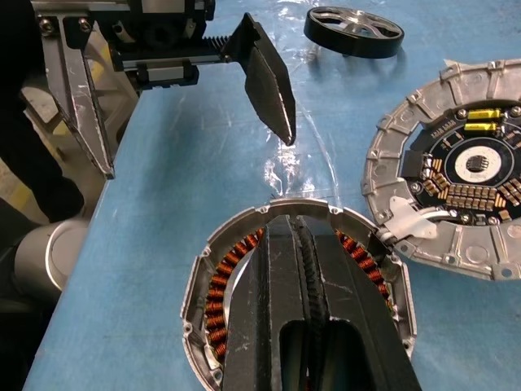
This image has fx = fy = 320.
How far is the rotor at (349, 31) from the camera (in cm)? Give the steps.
Actual span ~ 7.8 cm
Edges: (305, 23), (401, 42)
Apparent span = sqrt((401 - 305)**2 + (42 - 23)**2) = 98 px
Distance = focal length * actual span / apparent span = 320 * 7.8 / 98 = 25.5 cm
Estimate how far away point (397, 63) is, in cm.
26.1
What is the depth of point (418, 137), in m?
0.149
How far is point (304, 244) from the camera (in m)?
0.080
